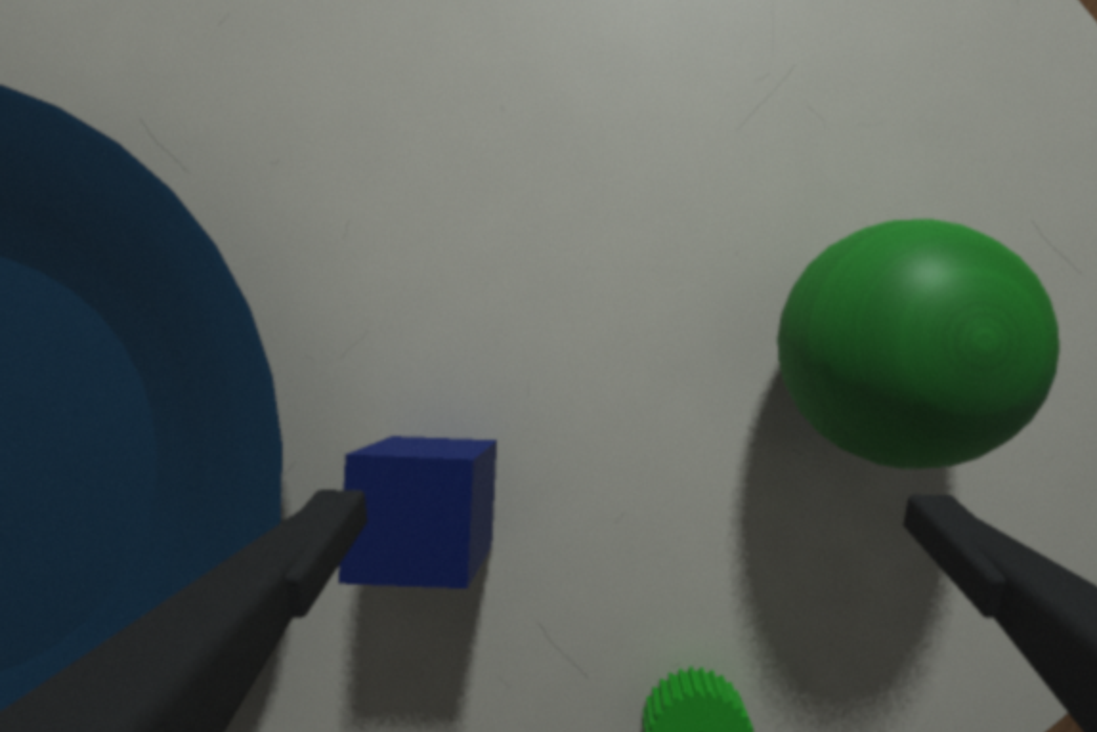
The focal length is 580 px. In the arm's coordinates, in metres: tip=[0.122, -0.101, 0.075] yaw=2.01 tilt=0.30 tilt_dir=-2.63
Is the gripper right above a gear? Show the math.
Gear: at (687, 715)
Spot straight below the gripper: (625, 444)
Gap right in the image ≈ 0.018 m
Gap up in the image ≈ -0.078 m
Image right, in the arm's axes = (cos(yaw), sin(yaw)) = (cos(2.01), sin(2.01)) = (-0.425, 0.905)
Image up, in the arm's axes = (-sin(yaw), cos(yaw)) = (-0.905, -0.425)
Move = gap right × image right + gap up × image up = 0.018 × (-0.425, 0.905) + (-0.078) × (-0.905, -0.425) = (0.063, 0.049) m
New position = tip + move = (0.122, -0.101) + (0.063, 0.049) = (0.185, -0.052) m
Length of the move = √(0.063² + 0.049²) = 0.080 m
Lined up (within 0.02 m)? 0.080 ≥ 0.02, so no
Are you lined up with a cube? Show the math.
Cube: at (421, 511)
Spot straight below the gripper: (625, 444)
Gap right in the image ≈ -0.056 m
Gap up in the image ≈ -0.013 m
Image right, in the arm's axes = (cos(yaw), sin(yaw)) = (cos(2.01), sin(2.01)) = (-0.425, 0.905)
Image up, in the arm's axes = (-sin(yaw), cos(yaw)) = (-0.905, -0.425)
Move = gap right × image right + gap up × image up = -0.056 × (-0.425, 0.905) + (-0.013) × (-0.905, -0.425) = (0.036, -0.045) m
New position = tip + move = (0.122, -0.101) + (0.036, -0.045) = (0.158, -0.146) m
Length of the move = √(0.036² + (-0.045)²) = 0.058 m
Lined up (within 0.02 m)? 0.058 ≥ 0.02, so no
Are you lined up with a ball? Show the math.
Ball: at (918, 344)
Spot straight below the gripper: (625, 444)
Gap right in the image ≈ 0.062 m
Gap up in the image ≈ 0.033 m
Image right, in the arm's axes = (cos(yaw), sin(yaw)) = (cos(2.01), sin(2.01)) = (-0.425, 0.905)
Image up, in the arm's axes = (-sin(yaw), cos(yaw)) = (-0.905, -0.425)
Move = gap right × image right + gap up × image up = 0.062 × (-0.425, 0.905) + 0.033 × (-0.905, -0.425) = (-0.056, 0.042) m
New position = tip + move = (0.122, -0.101) + (-0.056, 0.042) = (0.066, -0.059) m
Length of the move = √((-0.056)² + 0.042²) = 0.070 m
Lined up (within 0.02 m)? 0.070 ≥ 0.02, so no
